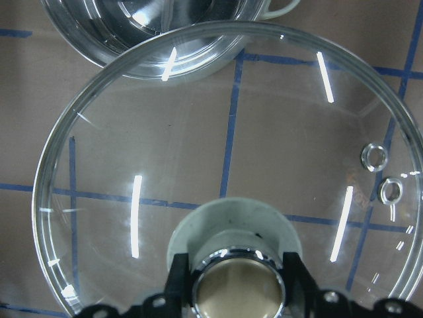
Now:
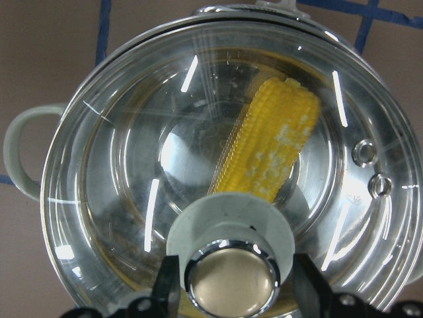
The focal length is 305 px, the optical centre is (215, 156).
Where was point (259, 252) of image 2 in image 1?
moved
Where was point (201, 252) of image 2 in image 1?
moved
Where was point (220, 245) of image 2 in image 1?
moved
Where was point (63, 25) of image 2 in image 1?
out of view
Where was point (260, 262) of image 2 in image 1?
moved
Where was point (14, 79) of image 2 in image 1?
out of view
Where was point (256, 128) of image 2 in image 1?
out of view
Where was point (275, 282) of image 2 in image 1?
moved
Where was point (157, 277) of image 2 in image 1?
on the gripper
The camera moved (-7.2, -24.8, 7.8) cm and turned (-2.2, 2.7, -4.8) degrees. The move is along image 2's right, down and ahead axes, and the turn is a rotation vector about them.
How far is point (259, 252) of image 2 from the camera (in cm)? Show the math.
In image 1: it moved, so can't triangulate
Estimated depth ≈ 13.6 cm
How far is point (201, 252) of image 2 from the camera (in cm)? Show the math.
In image 1: it moved, so can't triangulate
Estimated depth ≈ 14.1 cm
